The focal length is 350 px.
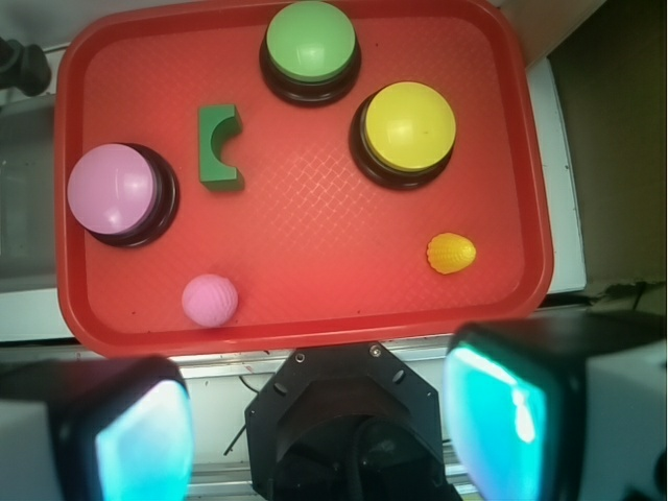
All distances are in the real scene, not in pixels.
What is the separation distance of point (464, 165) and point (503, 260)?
0.085 meters

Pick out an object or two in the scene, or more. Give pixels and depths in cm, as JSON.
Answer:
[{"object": "pink ball", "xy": [210, 299], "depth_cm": 23.7}]

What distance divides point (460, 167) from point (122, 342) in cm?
30.8

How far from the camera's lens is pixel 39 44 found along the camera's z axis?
0.946 ft

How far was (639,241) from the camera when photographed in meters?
0.244

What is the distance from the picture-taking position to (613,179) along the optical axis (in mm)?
263

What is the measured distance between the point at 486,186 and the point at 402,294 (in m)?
0.116

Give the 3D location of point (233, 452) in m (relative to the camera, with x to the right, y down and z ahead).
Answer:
(-0.070, 0.163, 0.278)

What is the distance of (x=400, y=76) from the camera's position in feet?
0.942

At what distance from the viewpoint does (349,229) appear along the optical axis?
0.280 m

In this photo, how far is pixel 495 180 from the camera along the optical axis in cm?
28.4

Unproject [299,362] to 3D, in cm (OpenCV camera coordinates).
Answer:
(-1.4, 8.1, 25.9)

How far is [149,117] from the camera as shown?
0.924 ft

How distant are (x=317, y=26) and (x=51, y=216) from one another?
0.891 ft

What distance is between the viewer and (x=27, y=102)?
28.9 centimetres
